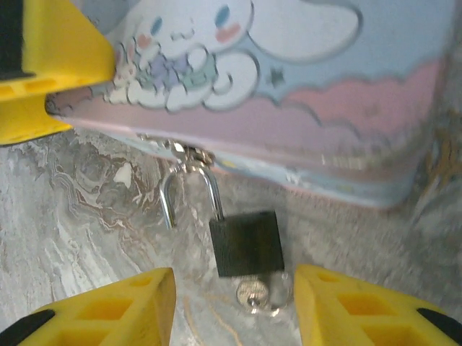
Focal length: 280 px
> In gripper-forward terms, how far away is the padlock at (x=246, y=241) from the tips?
[A] 1.6 centimetres [B] 3.0 centimetres
[B] 3.0 centimetres
> Are you pointing at the padlock at (x=246, y=241) closely enough that the miss is under 2 centimetres?
[A] No [B] Yes
[B] Yes
